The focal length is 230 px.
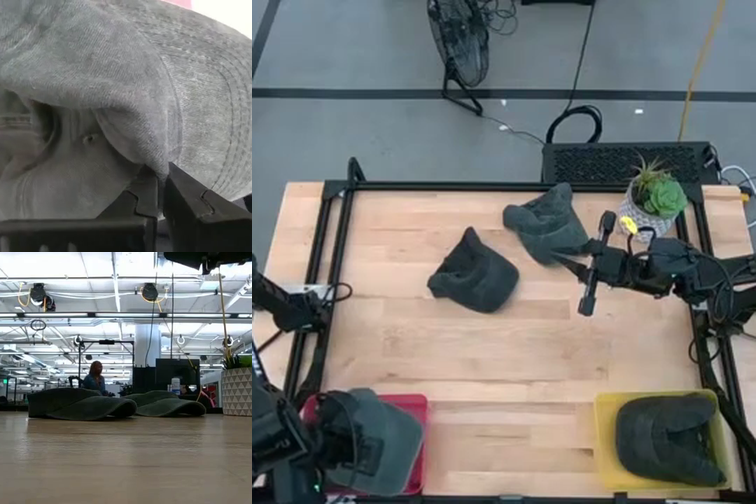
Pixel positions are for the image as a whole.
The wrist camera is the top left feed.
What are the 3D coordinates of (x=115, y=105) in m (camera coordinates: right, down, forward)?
(-0.004, -0.008, 0.091)

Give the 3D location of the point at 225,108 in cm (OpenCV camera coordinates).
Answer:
(5.6, -1.0, 12.6)

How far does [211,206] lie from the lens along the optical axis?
0.061m

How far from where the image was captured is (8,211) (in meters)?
0.153

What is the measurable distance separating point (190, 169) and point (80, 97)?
0.072 meters

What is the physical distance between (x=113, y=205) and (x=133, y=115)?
3.9 centimetres

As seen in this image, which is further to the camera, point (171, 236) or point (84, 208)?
point (84, 208)

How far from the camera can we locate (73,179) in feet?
0.430

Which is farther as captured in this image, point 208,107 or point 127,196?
point 208,107

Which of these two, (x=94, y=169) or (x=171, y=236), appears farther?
(x=94, y=169)

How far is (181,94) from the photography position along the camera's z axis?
11.8cm

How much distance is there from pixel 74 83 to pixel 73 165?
0.057 meters

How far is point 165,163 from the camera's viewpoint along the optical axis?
0.091 m

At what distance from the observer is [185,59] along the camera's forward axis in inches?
4.73

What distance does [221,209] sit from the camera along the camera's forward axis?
5.9 centimetres

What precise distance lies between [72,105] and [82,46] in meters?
0.028

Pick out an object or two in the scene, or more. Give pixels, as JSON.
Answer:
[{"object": "grey cotton cap", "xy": [140, 90]}]

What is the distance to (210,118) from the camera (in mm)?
125
